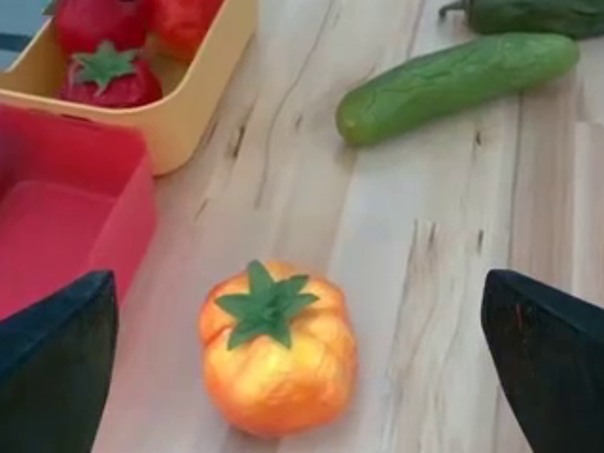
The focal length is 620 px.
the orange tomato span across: 6.9cm
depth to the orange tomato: 26.1cm
